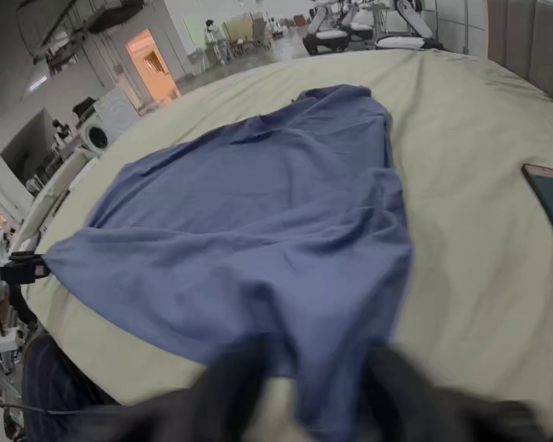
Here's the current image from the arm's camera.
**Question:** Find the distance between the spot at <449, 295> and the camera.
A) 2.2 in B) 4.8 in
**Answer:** B

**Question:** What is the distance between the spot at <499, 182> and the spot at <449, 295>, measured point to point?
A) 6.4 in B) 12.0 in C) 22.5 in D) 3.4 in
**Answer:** A

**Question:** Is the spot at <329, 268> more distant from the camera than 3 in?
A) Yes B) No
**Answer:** A

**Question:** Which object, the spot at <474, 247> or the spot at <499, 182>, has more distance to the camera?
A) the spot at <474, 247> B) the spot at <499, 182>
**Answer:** B

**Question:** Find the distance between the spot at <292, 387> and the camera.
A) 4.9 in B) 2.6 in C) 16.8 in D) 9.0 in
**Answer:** A

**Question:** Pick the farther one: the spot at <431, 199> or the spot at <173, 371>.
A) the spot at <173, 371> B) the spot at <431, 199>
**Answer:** B

